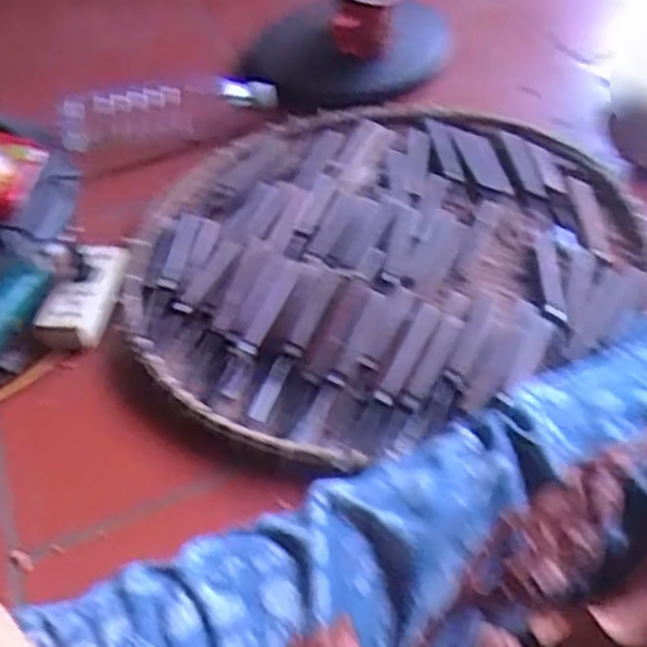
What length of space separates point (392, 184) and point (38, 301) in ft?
1.289

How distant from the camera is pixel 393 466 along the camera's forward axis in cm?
55.4

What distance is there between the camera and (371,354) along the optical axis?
0.759 m

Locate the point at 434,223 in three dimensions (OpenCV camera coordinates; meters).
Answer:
(0.115, -0.104, 0.875)

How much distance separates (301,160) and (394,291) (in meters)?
0.248

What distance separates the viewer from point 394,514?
508 millimetres

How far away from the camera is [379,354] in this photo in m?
0.759

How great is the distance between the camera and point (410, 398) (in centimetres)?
72.2

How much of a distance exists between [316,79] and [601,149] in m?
0.371

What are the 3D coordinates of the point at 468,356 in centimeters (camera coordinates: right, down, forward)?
(12.7, 2.9, 73.9)

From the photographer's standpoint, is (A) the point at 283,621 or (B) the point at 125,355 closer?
(A) the point at 283,621

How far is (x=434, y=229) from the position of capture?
87.1 cm

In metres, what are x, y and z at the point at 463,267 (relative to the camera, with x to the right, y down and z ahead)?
(0.143, -0.057, 0.859)

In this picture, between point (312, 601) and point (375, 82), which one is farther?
point (375, 82)

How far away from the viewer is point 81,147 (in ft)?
3.372

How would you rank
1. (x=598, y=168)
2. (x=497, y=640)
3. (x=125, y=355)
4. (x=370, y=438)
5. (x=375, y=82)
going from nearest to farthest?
(x=497, y=640) < (x=370, y=438) < (x=125, y=355) < (x=598, y=168) < (x=375, y=82)

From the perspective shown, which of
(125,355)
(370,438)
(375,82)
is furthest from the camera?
(375,82)

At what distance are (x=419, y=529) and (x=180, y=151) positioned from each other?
0.650 m

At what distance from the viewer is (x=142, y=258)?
88.3cm

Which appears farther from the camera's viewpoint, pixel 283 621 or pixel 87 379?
pixel 87 379

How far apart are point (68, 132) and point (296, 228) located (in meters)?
0.320

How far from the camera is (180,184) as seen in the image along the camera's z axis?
97.2 cm

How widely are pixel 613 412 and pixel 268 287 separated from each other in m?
0.342
